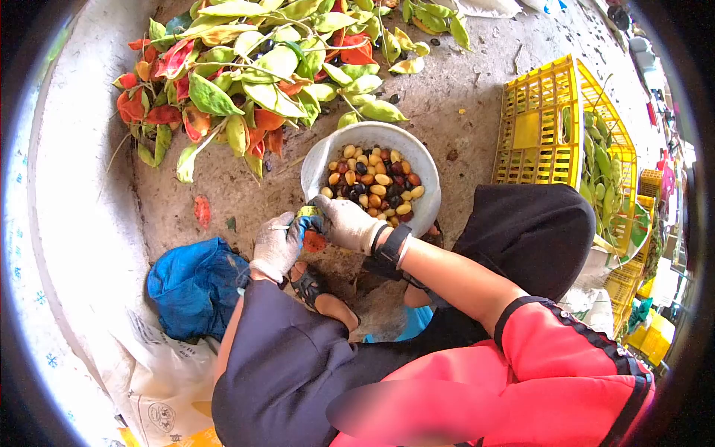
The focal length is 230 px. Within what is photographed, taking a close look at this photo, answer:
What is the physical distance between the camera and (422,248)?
31.6cm

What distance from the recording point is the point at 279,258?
32.8 cm

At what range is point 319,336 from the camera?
25.9 cm

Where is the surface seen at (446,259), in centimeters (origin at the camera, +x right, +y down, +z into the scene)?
(13.3, 5.5, 30.5)

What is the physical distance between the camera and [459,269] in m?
0.295

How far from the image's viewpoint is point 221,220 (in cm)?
51.8

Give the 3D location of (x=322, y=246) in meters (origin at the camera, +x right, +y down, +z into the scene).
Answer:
(-0.061, 0.050, 0.445)

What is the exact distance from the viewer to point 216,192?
50.1 centimetres

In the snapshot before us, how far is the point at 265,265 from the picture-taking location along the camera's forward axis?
323 mm

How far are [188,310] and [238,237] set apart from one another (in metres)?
0.254

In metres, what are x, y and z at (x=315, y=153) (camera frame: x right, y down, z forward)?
(-0.074, -0.132, 0.435)

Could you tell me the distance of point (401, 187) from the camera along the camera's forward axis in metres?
0.504

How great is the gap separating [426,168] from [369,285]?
32.3 centimetres

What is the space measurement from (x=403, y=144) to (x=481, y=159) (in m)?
0.257

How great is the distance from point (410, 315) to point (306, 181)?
1.450 feet

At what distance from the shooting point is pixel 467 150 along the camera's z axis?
542 mm
